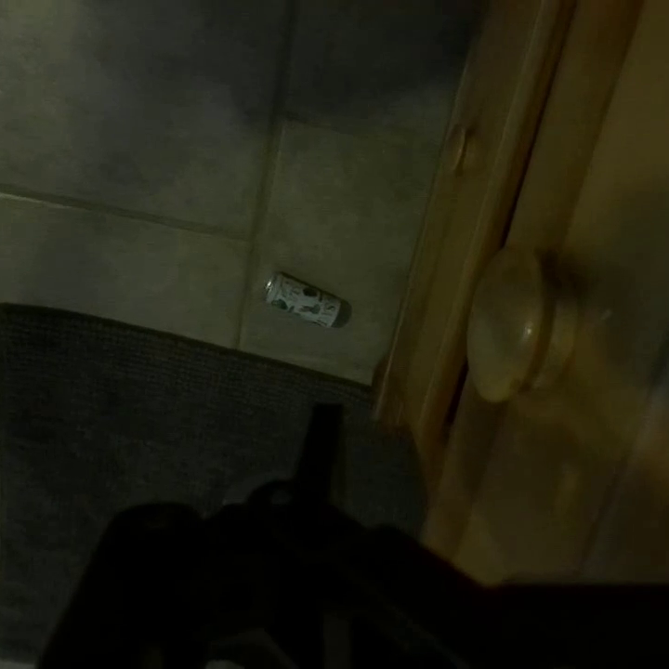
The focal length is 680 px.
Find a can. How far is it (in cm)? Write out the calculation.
Pixel: (292, 295)
Edge pixels: (266, 284), (346, 319)
Apparent size = √((346 − 266)² + (319 − 284)²) = 87 px
Physical size ≈ 12.0 cm
Depth = focal length × physical size / apparent size = 680 × 12.0 / 87 = 93.8 cm
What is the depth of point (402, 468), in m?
1.034
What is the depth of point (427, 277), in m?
0.761
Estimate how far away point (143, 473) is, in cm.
97.9
